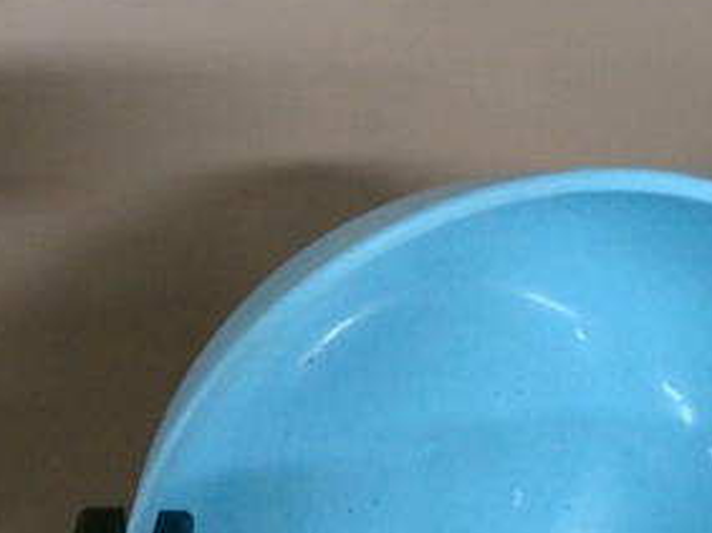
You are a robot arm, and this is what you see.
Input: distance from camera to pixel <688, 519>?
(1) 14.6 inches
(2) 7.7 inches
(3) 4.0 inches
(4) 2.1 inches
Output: 2
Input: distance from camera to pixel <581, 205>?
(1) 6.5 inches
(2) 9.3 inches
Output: 1
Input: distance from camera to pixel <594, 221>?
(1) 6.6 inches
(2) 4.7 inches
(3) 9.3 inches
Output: 1
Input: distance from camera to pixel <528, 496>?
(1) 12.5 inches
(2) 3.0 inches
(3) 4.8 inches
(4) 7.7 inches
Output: 4
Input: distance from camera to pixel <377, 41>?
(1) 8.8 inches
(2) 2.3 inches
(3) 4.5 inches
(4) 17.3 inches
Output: 1
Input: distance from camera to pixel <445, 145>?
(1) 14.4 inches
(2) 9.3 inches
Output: 2
